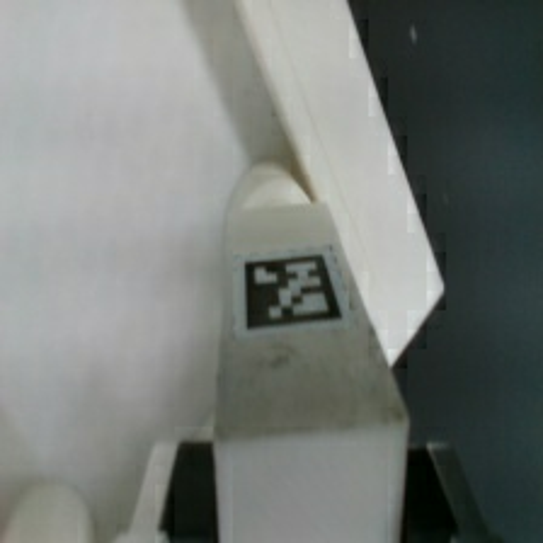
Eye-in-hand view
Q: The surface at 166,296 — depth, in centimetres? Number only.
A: 15.4
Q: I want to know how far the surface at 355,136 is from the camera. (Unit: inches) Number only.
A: 5.1
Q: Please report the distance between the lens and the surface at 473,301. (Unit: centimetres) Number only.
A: 17.7
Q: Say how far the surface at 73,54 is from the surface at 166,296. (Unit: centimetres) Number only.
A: 5.9
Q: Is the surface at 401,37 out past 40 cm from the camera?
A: No.
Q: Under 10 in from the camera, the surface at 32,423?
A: Yes.
